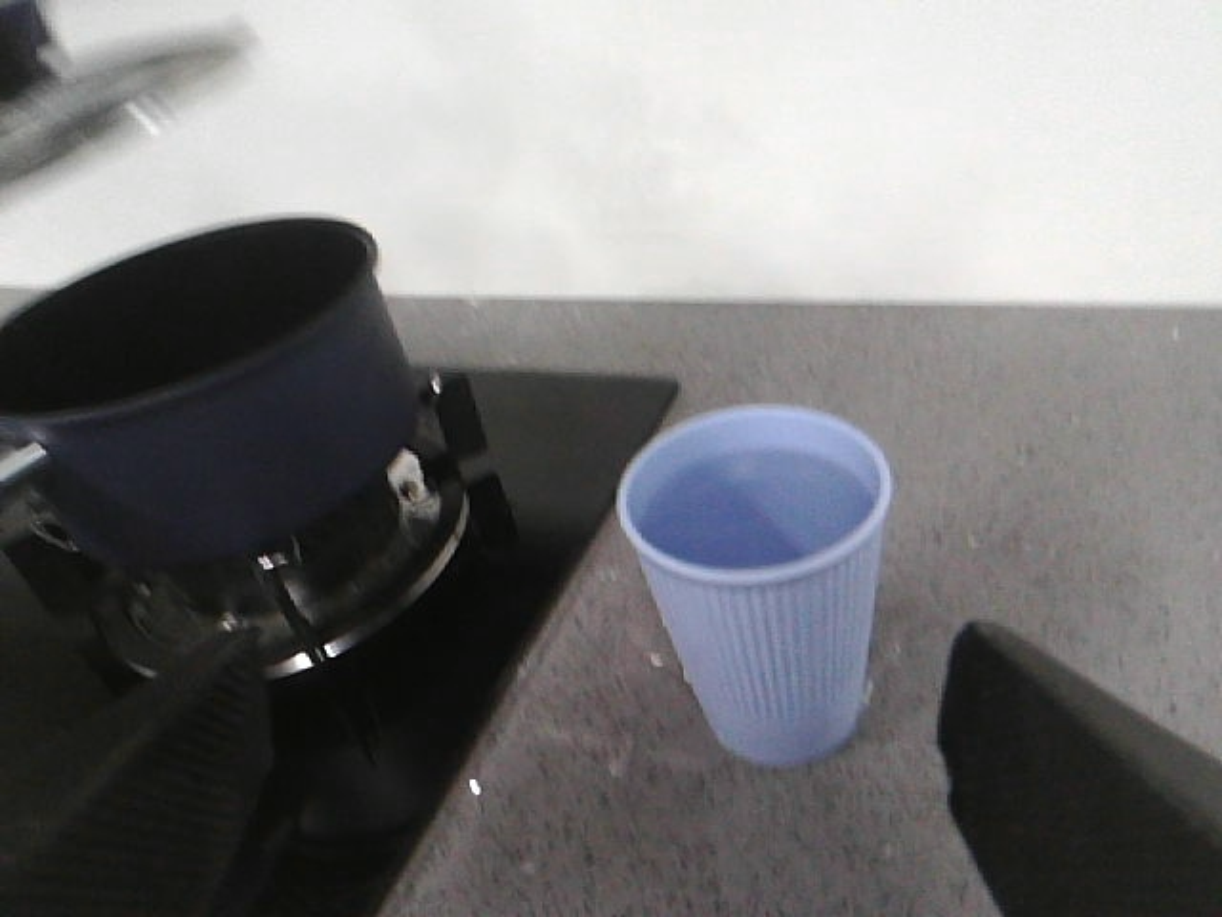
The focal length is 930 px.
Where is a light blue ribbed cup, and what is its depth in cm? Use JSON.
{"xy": [753, 507], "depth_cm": 33.1}
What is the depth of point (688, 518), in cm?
32.4
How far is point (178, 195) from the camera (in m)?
0.725
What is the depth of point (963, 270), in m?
0.539
